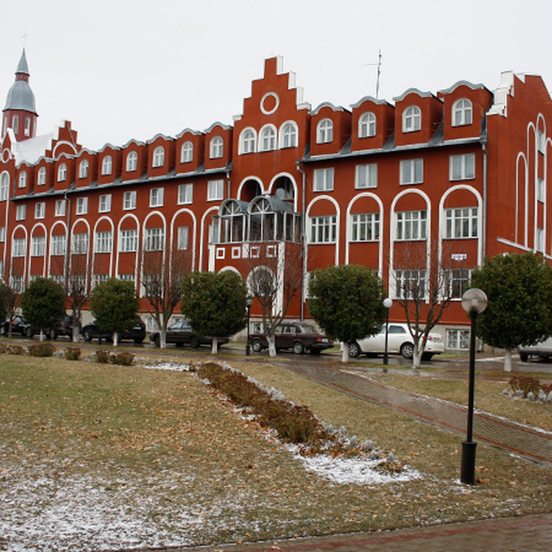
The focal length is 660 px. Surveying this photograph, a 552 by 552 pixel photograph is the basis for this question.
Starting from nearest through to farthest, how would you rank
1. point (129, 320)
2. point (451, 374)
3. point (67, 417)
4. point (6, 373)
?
1. point (67, 417)
2. point (6, 373)
3. point (451, 374)
4. point (129, 320)

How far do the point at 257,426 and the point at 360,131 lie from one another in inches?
1198

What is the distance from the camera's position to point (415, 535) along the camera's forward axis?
648 cm

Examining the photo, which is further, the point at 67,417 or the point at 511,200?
the point at 511,200

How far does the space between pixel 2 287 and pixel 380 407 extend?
3476 cm

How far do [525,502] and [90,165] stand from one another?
51.7m

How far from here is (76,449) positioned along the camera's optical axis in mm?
9523

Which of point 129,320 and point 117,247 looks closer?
point 129,320

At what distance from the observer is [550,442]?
36.4 ft

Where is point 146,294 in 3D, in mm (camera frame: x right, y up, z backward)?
(-7141, -1031, -36438)

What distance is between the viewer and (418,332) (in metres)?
27.1

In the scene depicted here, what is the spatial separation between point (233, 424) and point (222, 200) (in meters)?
34.4

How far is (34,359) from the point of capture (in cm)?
2150

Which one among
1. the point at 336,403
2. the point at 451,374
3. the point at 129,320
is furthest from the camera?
the point at 129,320

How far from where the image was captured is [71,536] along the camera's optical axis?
20.0 ft

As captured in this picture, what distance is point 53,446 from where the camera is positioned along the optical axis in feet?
31.6

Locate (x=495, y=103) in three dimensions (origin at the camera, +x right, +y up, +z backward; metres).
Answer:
(11.99, 9.45, -36.00)

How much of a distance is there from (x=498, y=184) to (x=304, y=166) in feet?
40.1

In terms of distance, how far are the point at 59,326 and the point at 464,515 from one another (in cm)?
3655

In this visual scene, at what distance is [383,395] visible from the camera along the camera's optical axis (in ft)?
52.7

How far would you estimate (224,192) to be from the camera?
45.0 metres

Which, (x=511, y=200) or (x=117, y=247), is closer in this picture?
(x=511, y=200)

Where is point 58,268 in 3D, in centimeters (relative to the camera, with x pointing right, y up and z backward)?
(-1767, 58, -5341)
